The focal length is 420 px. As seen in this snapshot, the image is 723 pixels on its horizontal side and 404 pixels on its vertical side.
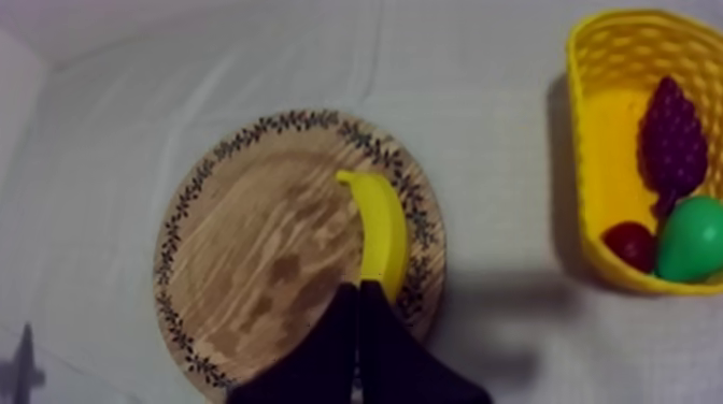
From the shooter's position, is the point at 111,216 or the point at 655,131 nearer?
the point at 655,131

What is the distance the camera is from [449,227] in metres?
0.347

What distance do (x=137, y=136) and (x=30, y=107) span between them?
16.55 inches

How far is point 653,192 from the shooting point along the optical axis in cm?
30.7

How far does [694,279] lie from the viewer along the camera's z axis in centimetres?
24.4

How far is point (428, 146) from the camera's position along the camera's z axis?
0.377 metres

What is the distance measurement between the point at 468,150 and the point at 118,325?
0.423m

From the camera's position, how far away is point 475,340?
0.310m

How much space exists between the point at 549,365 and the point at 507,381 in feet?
0.116

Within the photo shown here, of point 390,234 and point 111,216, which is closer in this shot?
point 390,234

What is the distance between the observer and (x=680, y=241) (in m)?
0.251

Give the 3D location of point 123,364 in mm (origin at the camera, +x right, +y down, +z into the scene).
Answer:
(-282, 182, 384)

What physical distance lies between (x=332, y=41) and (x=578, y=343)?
39.8 cm

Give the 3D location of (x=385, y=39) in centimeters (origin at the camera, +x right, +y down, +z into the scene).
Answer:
(1.3, -18.1, 43.5)

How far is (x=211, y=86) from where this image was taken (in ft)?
1.581

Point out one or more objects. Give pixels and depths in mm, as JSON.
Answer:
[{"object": "small red fruit", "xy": [629, 242], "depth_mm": 260}, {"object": "pear", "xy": [694, 239], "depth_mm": 241}]

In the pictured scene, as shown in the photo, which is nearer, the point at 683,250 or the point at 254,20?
the point at 683,250

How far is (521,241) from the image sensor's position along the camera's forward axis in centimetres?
32.7
